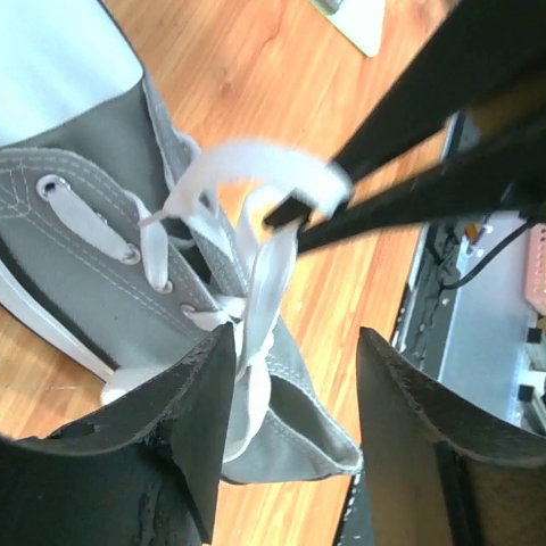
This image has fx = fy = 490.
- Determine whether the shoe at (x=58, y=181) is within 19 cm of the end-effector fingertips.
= yes
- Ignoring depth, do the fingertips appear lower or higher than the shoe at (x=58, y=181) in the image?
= lower
